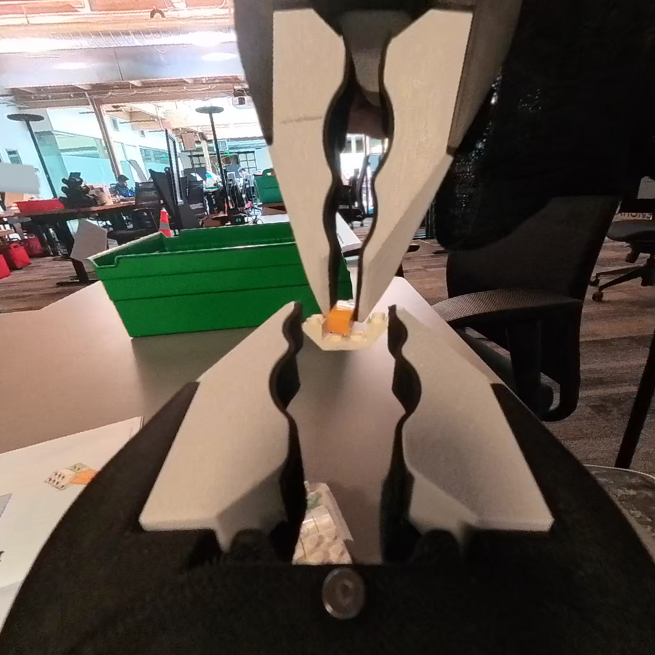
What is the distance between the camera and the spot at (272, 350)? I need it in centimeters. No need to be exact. About 11 cm.
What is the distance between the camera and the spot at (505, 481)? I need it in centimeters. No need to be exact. About 7 cm.
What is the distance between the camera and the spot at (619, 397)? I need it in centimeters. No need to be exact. About 142 cm.
